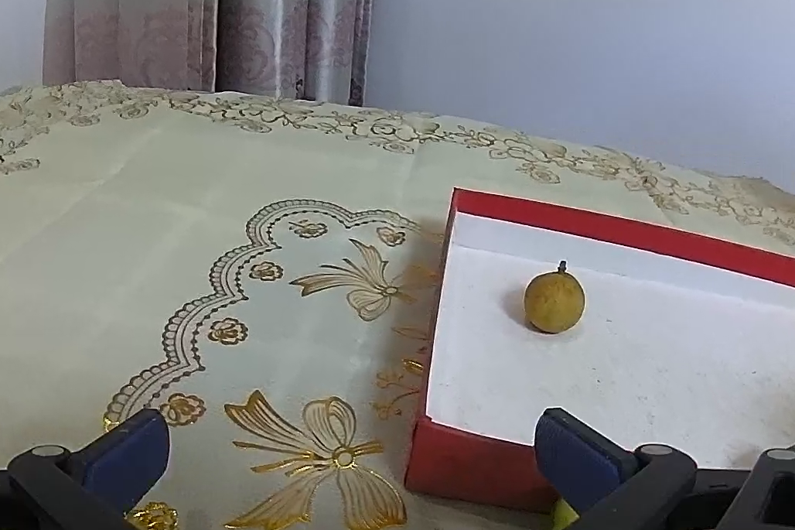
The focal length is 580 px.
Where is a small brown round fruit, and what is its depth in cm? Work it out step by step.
Location: (554, 297)
Edge pixels: (536, 276), (569, 329)
Size in pixels = √((569 − 536)² + (329 − 276)²) = 62 px
Real size ≈ 3.0 cm
Depth = focal length × real size ÷ size in pixels = 580 × 3.0 ÷ 62 = 28.1 cm
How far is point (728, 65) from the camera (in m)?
0.880
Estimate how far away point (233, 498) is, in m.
0.182
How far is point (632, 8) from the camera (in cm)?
93.4
